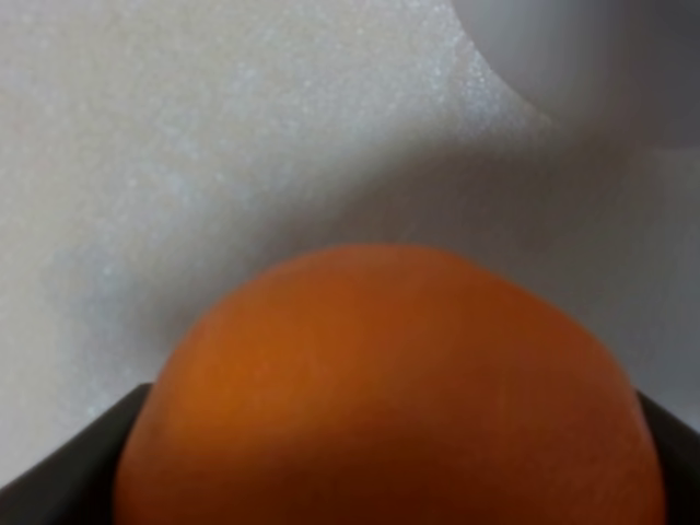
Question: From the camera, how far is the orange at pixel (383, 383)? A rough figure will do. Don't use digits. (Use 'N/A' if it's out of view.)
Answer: seven centimetres

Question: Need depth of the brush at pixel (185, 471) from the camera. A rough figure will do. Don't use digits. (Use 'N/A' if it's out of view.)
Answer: N/A

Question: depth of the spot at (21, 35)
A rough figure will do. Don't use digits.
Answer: fourteen centimetres

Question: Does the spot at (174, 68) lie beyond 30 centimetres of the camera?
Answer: no

